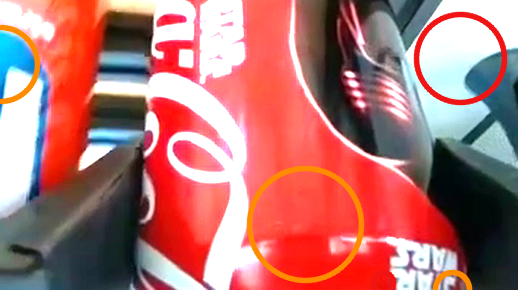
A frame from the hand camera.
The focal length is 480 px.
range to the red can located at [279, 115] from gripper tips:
1.2in
